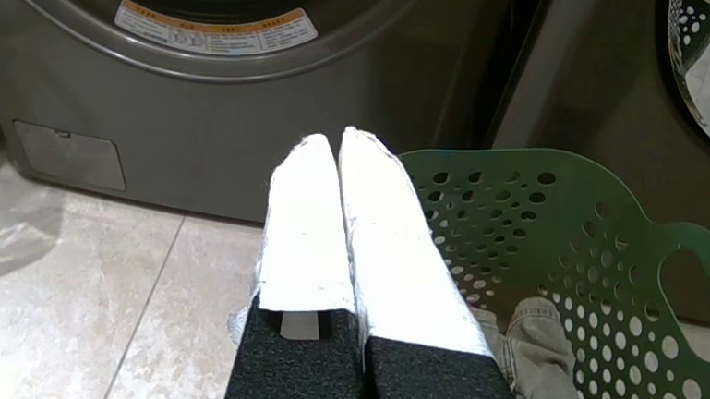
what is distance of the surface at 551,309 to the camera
Approximately 74.5 cm.
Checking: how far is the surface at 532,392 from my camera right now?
Approximately 68.4 cm.
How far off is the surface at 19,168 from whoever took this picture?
Approximately 90.9 cm.
